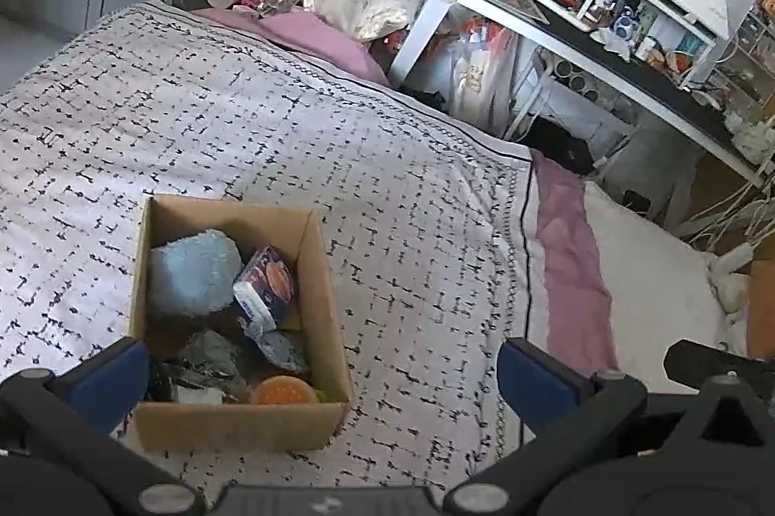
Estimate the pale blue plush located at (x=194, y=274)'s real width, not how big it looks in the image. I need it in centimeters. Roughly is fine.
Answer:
8 centimeters
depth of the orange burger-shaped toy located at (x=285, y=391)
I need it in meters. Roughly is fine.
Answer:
0.41 meters
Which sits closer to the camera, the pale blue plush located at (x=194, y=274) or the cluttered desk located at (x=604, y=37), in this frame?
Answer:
the pale blue plush
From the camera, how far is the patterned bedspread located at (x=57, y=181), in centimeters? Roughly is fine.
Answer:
56 centimeters
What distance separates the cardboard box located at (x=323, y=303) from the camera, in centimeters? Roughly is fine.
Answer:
44 centimeters
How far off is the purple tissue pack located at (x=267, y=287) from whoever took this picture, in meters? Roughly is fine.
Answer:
0.47 meters
